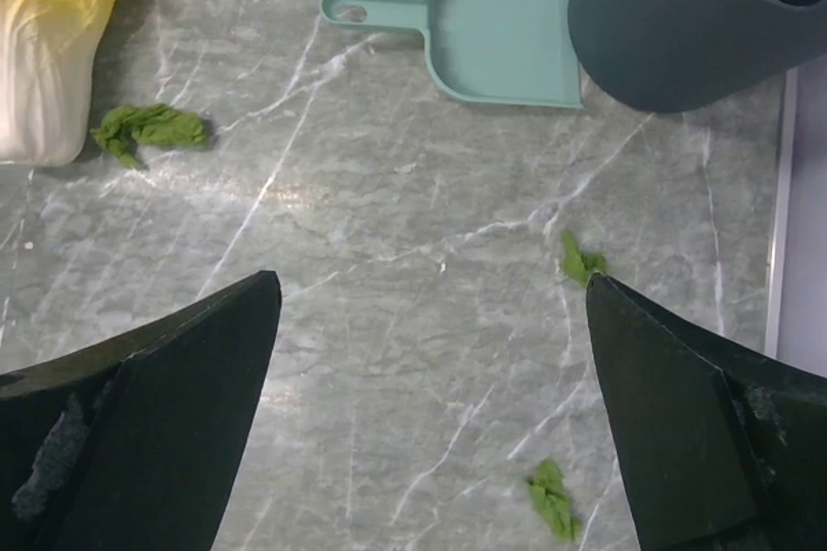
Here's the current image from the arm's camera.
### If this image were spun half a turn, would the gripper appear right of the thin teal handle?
No.

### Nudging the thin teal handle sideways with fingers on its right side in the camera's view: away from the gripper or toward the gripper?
Away from the gripper.

